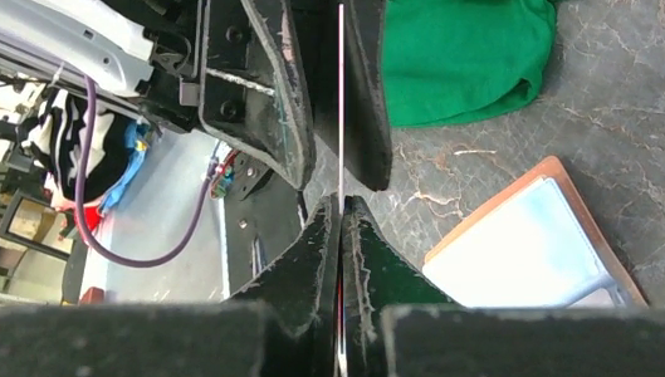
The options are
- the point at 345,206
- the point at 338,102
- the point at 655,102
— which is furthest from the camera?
the point at 655,102

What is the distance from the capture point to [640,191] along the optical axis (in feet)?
0.81

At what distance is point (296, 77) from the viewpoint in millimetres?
169

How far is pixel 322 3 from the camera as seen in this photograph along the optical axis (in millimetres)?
213

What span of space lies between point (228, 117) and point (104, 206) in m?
0.86

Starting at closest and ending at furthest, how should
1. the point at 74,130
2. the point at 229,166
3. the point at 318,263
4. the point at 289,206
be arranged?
1. the point at 318,263
2. the point at 289,206
3. the point at 229,166
4. the point at 74,130

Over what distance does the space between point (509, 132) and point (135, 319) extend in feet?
1.03

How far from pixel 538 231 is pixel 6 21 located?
42.7cm

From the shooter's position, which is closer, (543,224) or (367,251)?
(367,251)

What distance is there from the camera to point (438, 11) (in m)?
0.41

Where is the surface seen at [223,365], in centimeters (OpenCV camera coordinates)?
(-0.6, 1.0, 3.3)

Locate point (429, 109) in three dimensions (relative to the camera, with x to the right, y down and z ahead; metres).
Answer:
(0.067, -0.055, 0.372)

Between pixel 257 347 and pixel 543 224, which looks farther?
pixel 543 224

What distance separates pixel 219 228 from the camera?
59.5 cm

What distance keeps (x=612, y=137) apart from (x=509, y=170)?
61 mm

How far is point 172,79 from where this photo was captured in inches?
20.05

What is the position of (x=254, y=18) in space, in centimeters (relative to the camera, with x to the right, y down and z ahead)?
(-2.6, -5.7, 17.7)

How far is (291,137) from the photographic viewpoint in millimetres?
167

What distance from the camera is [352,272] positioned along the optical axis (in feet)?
0.31

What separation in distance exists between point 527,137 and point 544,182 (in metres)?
0.05

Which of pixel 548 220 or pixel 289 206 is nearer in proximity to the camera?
pixel 548 220

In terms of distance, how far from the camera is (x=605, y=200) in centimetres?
26.0

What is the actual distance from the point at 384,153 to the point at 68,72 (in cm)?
78.0
